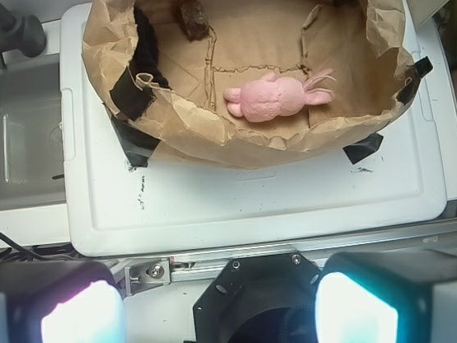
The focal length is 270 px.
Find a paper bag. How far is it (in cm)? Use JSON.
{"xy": [294, 29], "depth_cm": 30.5}
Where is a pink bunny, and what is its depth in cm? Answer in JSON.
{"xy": [264, 99], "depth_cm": 26.3}
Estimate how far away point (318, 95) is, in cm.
26.9
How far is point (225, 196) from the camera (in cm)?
29.3
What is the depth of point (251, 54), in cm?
30.6
